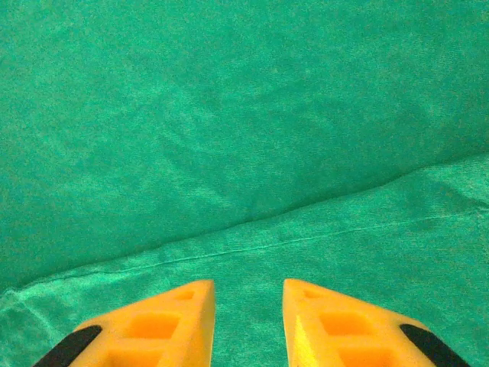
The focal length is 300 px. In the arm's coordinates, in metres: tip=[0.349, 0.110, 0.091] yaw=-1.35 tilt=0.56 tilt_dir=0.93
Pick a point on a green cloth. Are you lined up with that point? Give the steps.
Green cloth: at (247, 145)
Spot straight below the gripper: (299, 242)
Gap right in the image ≈ -0.029 m
Gap up in the image ≈ 0.052 m
Image right, in the arm's axes = (cos(yaw), sin(yaw)) = (cos(-1.35), sin(-1.35)) = (0.219, -0.976)
Image up, in the arm's axes = (-sin(yaw), cos(yaw)) = (0.976, 0.219)
Move = gap right × image right + gap up × image up = -0.029 × (0.219, -0.976) + 0.052 × (0.976, 0.219) = (0.044, 0.040) m
Target = tip + move = (0.349, 0.110) + (0.044, 0.040) = (0.393, 0.150) m
Length of the move = √(0.044² + 0.040²) = 0.059 m
Lined up (within 0.02 m)? 0.059 ≥ 0.02, so no
